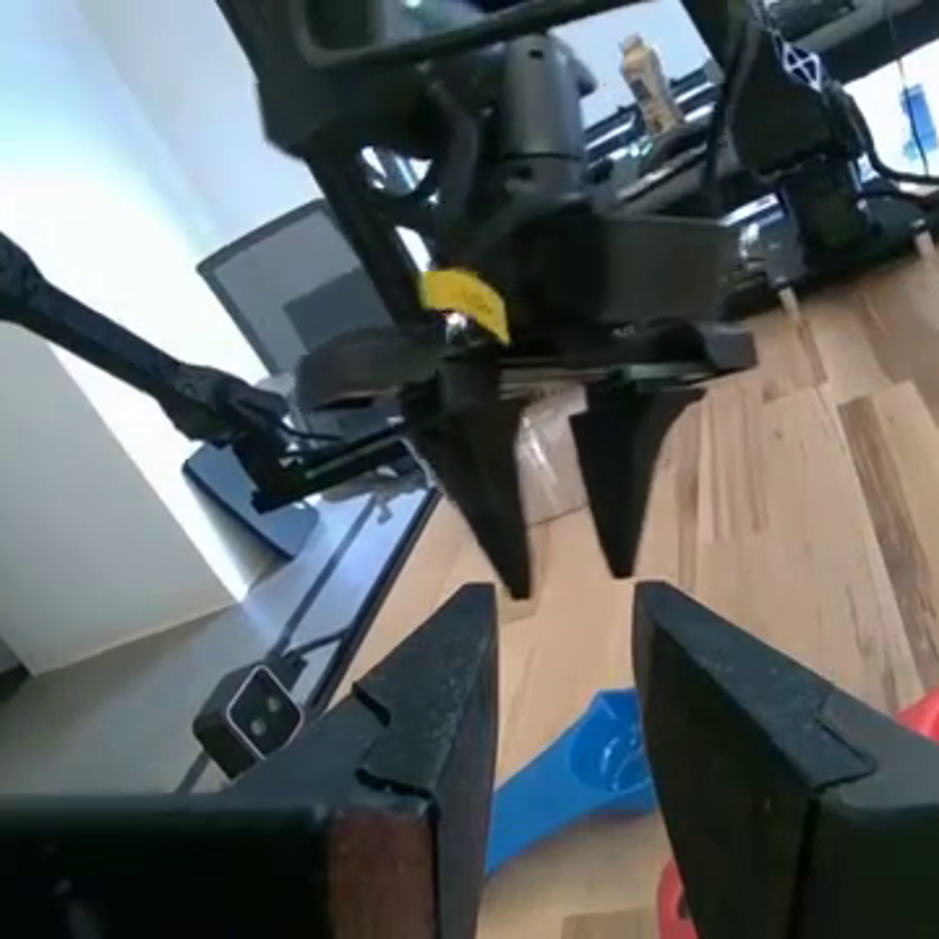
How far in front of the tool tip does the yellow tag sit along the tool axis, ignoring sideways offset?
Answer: 19.7 centimetres
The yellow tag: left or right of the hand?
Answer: left
